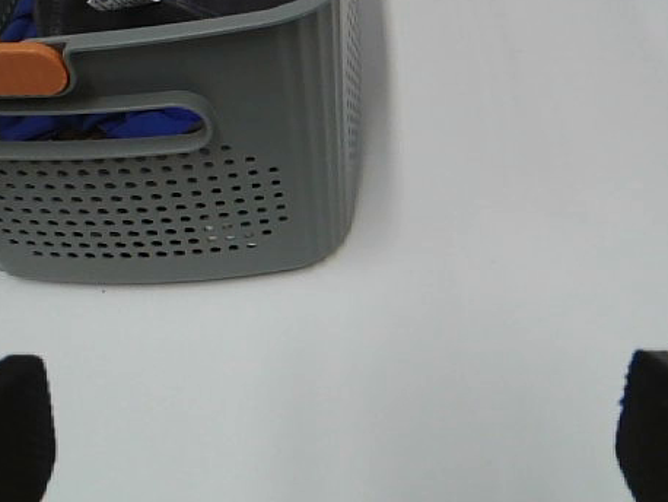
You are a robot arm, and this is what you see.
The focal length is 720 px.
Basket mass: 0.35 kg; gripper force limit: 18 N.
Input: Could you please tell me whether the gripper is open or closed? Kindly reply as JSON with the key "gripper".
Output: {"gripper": "open"}
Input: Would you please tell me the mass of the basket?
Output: The basket's mass is 0.35 kg.
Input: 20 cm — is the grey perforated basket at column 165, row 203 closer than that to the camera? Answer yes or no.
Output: no
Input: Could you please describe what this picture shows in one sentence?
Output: A grey plastic basket with small holes and an orange piece on its rim, holding dark and blue items, sits on a plain white surface, with two black gripper fingers at the lower left and right edges.
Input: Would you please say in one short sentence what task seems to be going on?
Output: The gripper may be about to put something into the basket or take something out, but no item is being held, so the exact task isn't clear.
